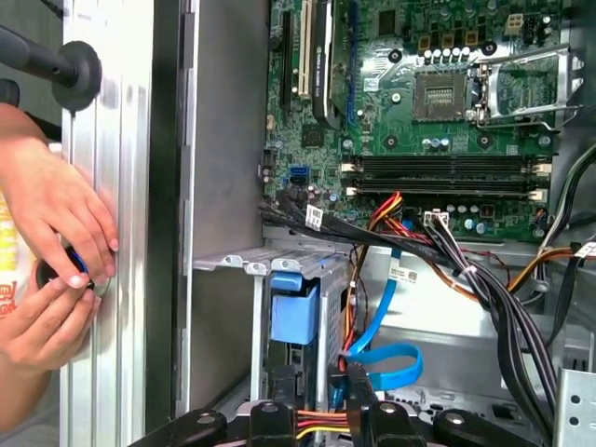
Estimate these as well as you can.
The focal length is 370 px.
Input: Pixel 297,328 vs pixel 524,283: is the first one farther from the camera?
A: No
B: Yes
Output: A
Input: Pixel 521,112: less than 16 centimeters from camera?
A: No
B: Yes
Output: A
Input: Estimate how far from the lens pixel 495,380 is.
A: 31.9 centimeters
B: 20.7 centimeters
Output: A
